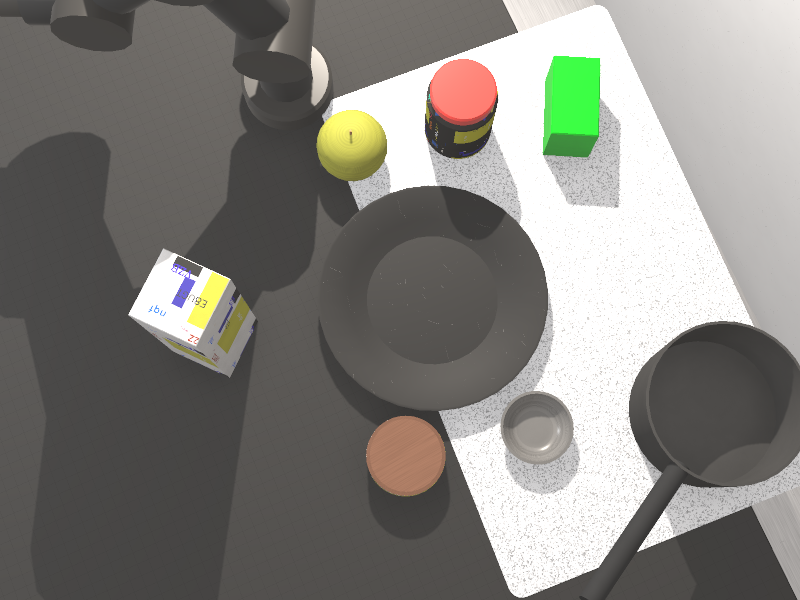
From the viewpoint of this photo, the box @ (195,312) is 1.004 m away.
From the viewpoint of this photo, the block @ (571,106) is 1.196 m away.
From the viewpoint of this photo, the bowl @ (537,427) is 1.188 m away.
